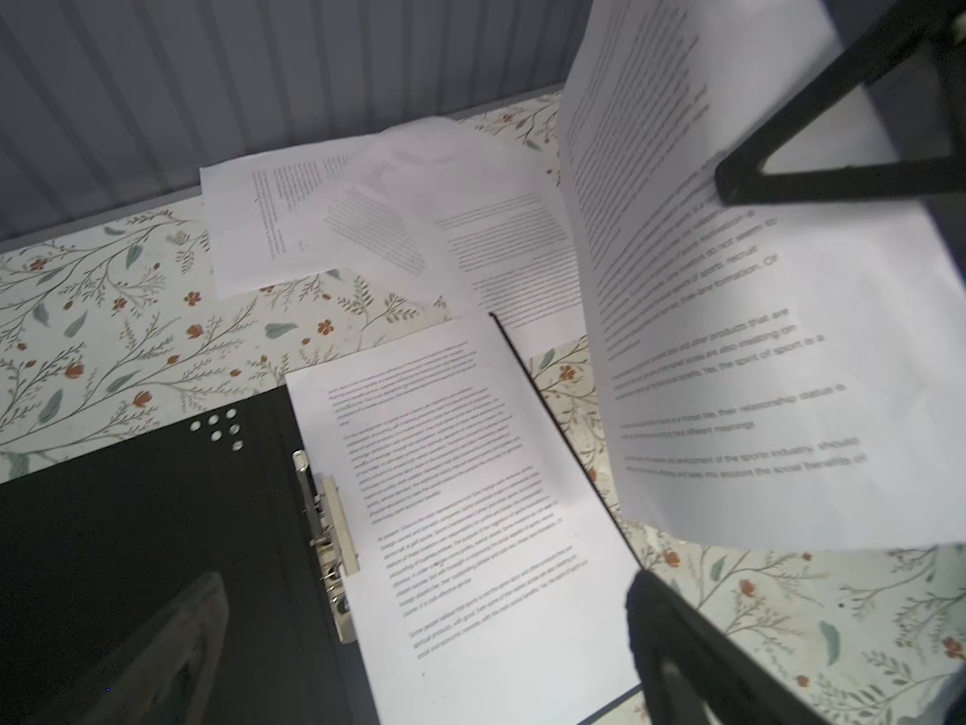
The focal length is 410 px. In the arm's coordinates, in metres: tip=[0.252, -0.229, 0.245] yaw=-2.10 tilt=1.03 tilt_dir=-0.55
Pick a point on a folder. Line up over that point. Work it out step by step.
Folder: at (96, 533)
Spot straight below the gripper: (410, 626)
Offset right in the picture ≈ -0.240 m
Offset up in the picture ≈ 0.060 m
Picture right, in the arm's axes = (cos(yaw), sin(yaw)) = (cos(-2.10), sin(-2.10)) = (-0.505, -0.863)
Picture up, in the arm's axes = (-sin(yaw), cos(yaw)) = (0.863, -0.505)
Move = offset right × picture right + offset up × picture up = -0.240 × (-0.505, -0.863) + 0.060 × (0.863, -0.505) = (0.173, 0.177) m
New position = tip + move = (0.252, -0.229) + (0.173, 0.177) = (0.425, -0.052) m
Distance to move = √(0.173² + 0.177²) = 0.248 m
Lined up before the move (within 0.02 m)? 0.248 ≥ 0.02, so no
